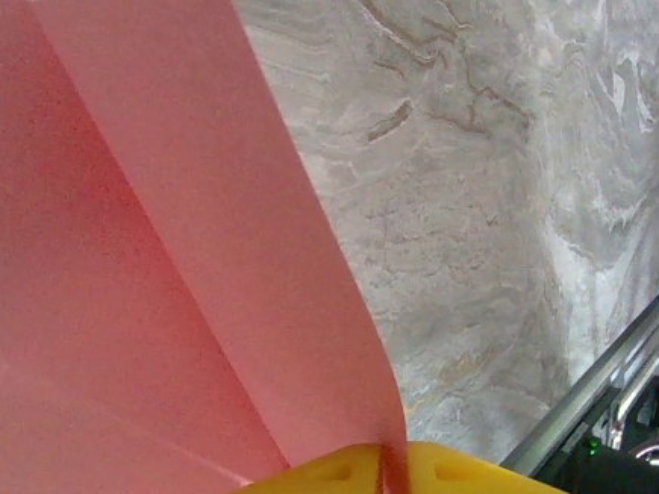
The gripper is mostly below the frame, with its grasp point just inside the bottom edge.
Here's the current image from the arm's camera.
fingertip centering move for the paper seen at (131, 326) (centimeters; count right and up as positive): -5.6, +0.3
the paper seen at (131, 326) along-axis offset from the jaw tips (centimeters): 3.8
